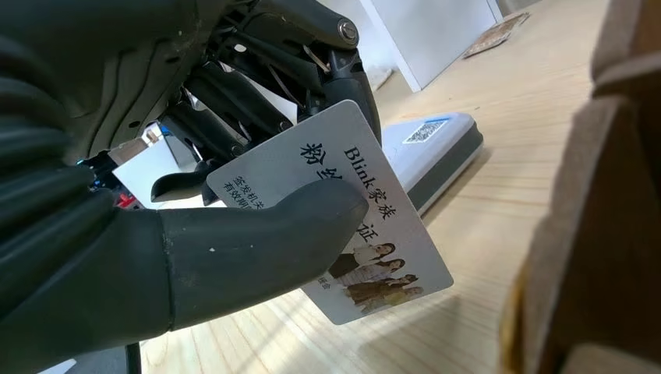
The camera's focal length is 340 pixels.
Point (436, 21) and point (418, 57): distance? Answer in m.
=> 0.058 metres
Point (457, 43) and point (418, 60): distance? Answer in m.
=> 0.075 metres
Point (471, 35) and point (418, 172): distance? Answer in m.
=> 0.359 metres
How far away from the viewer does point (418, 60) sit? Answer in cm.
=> 40.0 centimetres
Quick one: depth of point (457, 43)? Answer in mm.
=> 430 millimetres
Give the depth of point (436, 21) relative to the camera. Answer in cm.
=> 41.3 centimetres
